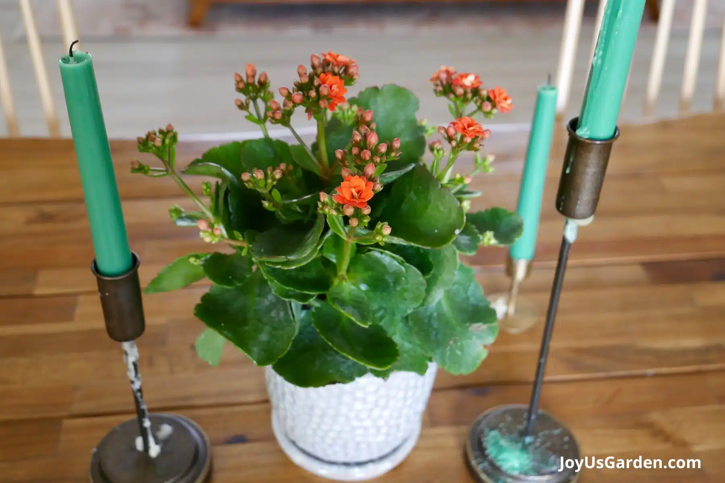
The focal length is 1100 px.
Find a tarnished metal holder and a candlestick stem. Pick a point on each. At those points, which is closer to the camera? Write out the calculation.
Tarnished metal holder: pixel (582, 174), depth ~ 64.5 cm
Candlestick stem: pixel (549, 323), depth ~ 71.0 cm
Compare the depths: 64.5 < 71.0
Closer to the camera: tarnished metal holder
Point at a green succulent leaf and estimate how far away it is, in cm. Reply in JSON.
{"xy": [457, 326], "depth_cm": 69.7}
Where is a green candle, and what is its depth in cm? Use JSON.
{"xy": [96, 164], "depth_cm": 61.8}
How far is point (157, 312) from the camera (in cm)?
87.1
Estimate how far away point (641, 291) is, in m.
0.901
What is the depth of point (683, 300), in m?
0.891
